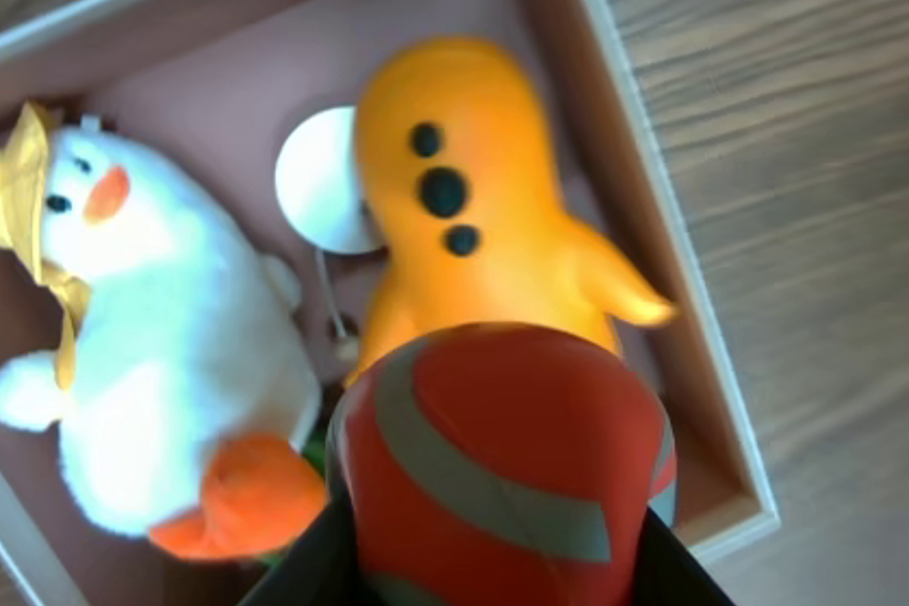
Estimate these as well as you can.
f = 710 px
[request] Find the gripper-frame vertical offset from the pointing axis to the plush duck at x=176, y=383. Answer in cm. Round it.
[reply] In the gripper's frame, the vertical correction needed to align with the plush duck at x=176, y=383 is 4 cm down.
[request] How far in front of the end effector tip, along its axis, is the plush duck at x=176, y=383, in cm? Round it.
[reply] That'd be 9 cm.
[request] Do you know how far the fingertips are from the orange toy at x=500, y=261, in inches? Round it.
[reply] It measures 4 in.
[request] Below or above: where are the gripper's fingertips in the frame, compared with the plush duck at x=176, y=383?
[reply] The gripper's fingertips appear below the plush duck at x=176, y=383 in the frame.
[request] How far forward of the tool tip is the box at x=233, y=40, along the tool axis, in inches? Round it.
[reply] Roughly 7 in ahead of the tips.
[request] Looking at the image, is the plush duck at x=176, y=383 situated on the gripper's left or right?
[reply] That's left.
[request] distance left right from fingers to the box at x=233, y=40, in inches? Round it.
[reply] 4 in left to line up with the box at x=233, y=40.
